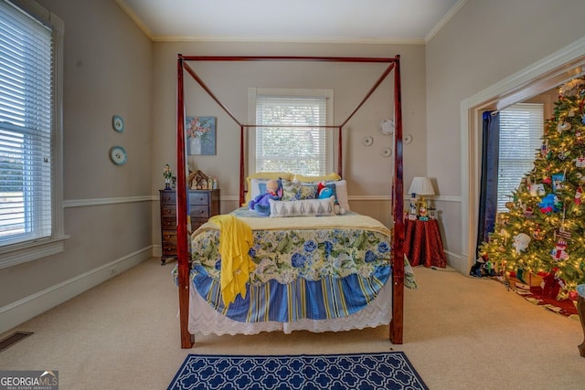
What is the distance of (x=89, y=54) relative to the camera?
2691 millimetres

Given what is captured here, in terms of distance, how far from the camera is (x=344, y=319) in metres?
1.78

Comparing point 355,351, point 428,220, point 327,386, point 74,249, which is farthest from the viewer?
point 428,220

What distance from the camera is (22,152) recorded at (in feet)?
6.75

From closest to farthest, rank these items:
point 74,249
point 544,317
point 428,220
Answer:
point 544,317 < point 74,249 < point 428,220

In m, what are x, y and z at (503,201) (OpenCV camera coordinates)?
(2.88, 0.09, 3.51)

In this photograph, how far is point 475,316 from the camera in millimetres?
2137

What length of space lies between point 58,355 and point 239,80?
11.8 ft

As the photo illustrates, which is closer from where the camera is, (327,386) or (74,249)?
(327,386)

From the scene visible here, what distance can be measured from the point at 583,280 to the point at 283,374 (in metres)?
2.41

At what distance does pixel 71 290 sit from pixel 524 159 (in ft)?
18.5

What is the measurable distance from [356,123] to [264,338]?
125 inches

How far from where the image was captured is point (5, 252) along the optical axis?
6.16ft

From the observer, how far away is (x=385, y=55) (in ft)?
12.8

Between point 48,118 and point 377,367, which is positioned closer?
point 377,367

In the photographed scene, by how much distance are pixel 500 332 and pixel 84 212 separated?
151 inches

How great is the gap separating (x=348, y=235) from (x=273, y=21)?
10.1ft

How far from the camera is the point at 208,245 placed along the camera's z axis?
172 cm

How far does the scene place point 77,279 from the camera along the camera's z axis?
2.53 metres

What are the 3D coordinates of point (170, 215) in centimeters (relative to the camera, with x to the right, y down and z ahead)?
(-164, 27, 346)

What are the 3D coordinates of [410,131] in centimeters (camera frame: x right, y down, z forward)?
(181, -98, 394)

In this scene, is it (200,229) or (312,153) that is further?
(312,153)

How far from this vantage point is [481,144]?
3.03 meters
